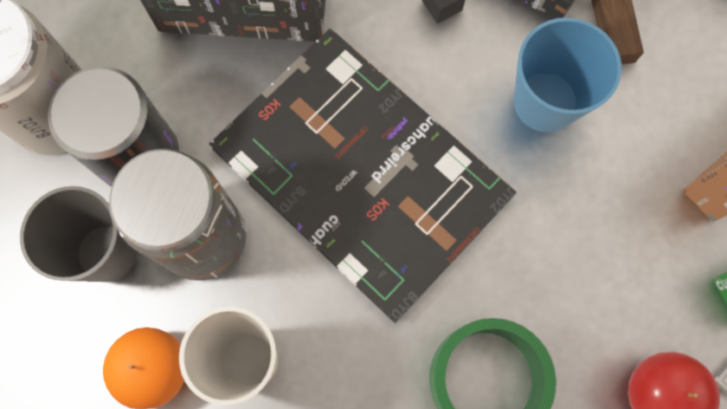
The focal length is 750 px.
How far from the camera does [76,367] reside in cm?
61.7

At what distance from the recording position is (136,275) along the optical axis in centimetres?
63.5

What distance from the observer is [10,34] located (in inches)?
20.90

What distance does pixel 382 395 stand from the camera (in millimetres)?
612

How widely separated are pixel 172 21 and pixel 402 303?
0.322 metres

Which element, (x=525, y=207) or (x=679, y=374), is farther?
(x=525, y=207)

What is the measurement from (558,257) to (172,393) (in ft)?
1.103

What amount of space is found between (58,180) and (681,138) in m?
0.552

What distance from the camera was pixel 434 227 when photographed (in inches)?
24.79

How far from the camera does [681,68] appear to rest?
68.1 cm

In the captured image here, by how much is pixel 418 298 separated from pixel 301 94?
0.205 metres

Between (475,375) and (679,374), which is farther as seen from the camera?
(475,375)

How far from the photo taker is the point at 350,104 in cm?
65.6

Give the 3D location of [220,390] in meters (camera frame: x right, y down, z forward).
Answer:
(-0.105, 0.137, 0.549)

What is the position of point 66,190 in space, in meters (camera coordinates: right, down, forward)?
(-0.225, -0.011, 0.564)

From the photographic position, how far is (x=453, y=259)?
0.623 metres

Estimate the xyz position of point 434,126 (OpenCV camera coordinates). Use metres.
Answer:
(0.061, -0.068, 0.651)

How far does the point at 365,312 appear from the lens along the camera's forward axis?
628mm

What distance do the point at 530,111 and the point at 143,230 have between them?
0.327 metres

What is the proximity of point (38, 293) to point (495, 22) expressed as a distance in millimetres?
470
